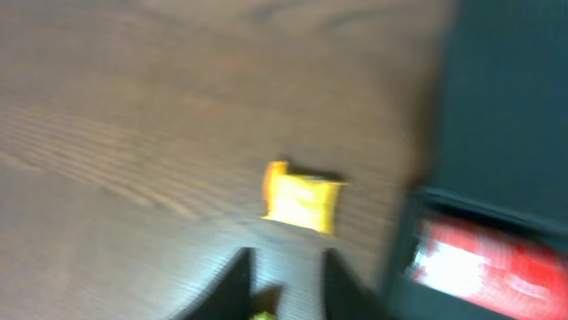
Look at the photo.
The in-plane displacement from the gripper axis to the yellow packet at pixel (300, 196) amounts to 1.5cm to the right and 8.8cm down.
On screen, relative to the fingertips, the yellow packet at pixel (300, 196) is higher.
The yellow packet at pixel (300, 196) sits 19.6cm from the gripper's fingertips.
